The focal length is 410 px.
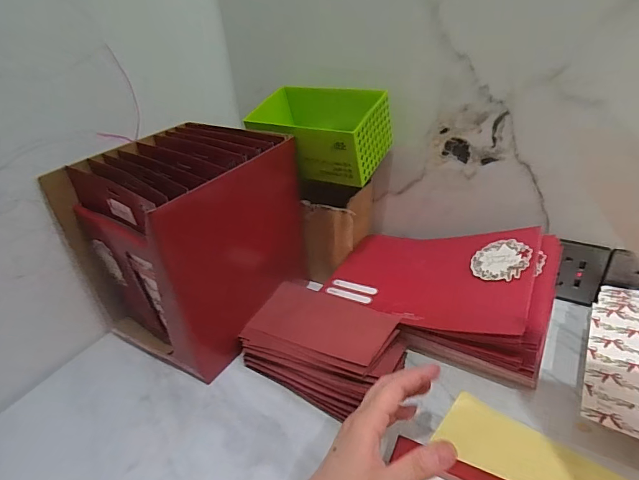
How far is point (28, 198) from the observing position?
461 mm

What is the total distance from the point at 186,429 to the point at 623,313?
0.517m

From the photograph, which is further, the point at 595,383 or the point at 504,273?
the point at 504,273

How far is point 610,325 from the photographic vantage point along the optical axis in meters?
0.470

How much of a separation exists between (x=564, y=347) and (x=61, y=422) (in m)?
0.604

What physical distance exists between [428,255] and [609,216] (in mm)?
221

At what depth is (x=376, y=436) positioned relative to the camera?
0.317 meters

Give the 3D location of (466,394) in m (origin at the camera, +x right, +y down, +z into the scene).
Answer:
(0.163, 0.171, 0.454)

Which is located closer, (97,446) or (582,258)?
(97,446)

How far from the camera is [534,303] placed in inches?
17.56

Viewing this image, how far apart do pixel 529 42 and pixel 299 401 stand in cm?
48.5

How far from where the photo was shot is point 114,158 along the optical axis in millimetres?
541

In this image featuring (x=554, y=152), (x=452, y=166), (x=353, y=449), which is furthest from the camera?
(x=452, y=166)

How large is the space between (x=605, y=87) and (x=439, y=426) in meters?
0.406

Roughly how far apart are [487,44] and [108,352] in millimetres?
621

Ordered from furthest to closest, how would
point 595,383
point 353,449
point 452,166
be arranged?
point 452,166 → point 595,383 → point 353,449

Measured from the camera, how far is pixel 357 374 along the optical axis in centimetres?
43.6

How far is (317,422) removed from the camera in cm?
44.6

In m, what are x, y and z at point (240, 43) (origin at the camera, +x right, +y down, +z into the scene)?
(-0.127, -0.315, 0.658)

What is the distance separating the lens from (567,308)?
1.858ft

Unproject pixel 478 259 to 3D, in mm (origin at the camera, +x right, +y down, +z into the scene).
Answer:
(203, 25, 524)

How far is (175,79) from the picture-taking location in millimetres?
705

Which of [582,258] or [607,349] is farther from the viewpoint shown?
[582,258]
